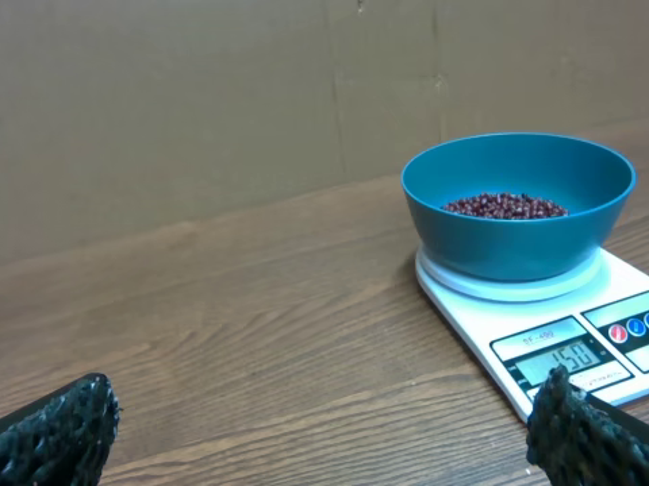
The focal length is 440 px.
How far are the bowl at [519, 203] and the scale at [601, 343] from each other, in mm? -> The straight-line distance between the bowl at [519, 203] and the scale at [601, 343] is 136 millimeters.
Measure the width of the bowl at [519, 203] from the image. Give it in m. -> The bowl at [519, 203] is roughly 0.138 meters across.
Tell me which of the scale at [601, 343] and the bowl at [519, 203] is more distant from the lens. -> Of the scale at [601, 343] and the bowl at [519, 203], the one with the larger depth is the bowl.
